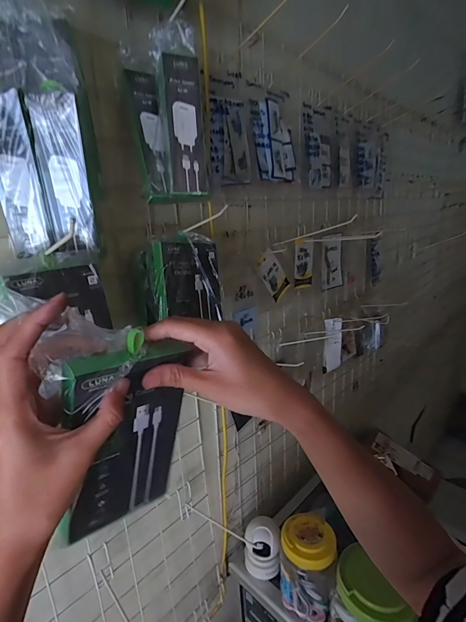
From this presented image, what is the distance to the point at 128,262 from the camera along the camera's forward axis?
494 millimetres

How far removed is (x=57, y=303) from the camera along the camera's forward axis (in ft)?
0.656

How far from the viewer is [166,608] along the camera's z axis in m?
0.655

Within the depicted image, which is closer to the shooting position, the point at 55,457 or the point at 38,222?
the point at 55,457

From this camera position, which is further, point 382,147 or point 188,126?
point 382,147

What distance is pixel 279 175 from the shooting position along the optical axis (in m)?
0.621

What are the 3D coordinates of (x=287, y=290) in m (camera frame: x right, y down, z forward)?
(0.121, -0.045, 0.751)

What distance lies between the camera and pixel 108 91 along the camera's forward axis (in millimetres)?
432

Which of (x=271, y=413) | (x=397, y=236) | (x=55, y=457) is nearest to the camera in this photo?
(x=55, y=457)

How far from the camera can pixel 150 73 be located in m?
0.417

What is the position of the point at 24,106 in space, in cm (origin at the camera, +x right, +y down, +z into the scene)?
(-18.9, -18.6, 30.6)

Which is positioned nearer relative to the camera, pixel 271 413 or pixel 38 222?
pixel 271 413

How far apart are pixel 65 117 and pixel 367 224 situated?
864 millimetres

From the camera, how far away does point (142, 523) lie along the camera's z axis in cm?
59.7

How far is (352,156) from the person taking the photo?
0.817 meters

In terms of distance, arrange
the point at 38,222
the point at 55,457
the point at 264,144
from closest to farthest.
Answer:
the point at 55,457 < the point at 38,222 < the point at 264,144

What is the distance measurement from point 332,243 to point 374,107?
374 mm

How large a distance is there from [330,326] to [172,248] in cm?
56.8

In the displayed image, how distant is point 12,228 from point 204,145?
0.776ft

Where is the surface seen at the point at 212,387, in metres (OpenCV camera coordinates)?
(-0.015, 0.056, 0.245)

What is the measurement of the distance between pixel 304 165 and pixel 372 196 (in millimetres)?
343

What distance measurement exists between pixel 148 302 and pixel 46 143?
0.692 feet

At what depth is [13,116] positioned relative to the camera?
0.307 metres
